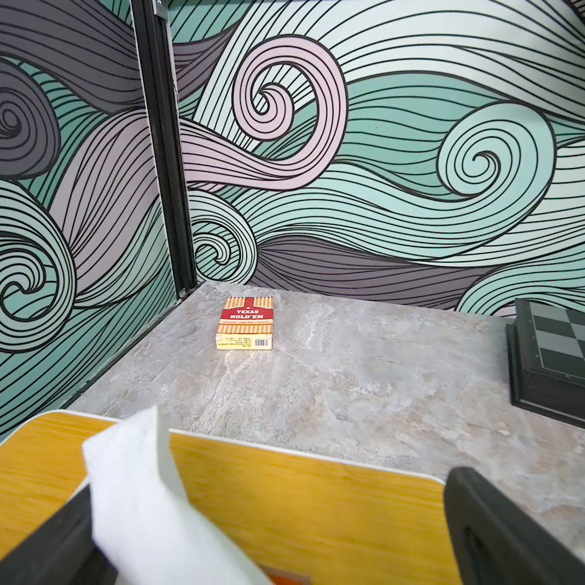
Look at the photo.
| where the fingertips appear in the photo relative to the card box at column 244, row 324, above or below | below |
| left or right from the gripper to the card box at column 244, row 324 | left |
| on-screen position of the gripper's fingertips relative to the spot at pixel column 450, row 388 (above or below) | below |
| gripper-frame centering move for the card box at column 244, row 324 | left by 2.0 inches, then down by 4.6 inches |
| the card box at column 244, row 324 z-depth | 15.6 inches |
